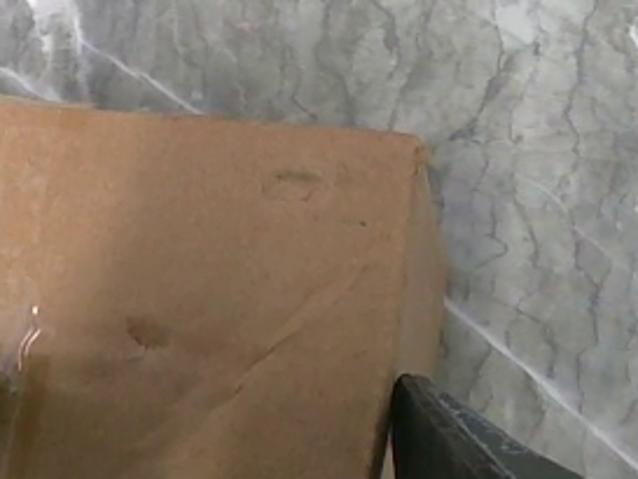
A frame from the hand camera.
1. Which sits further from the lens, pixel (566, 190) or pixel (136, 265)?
pixel (566, 190)
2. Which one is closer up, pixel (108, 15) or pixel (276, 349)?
pixel (276, 349)
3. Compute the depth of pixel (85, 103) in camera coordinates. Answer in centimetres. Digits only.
26.7
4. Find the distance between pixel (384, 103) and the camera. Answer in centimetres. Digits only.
25.2
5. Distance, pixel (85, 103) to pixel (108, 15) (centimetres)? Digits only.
2.8
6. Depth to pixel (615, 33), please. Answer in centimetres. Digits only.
24.6
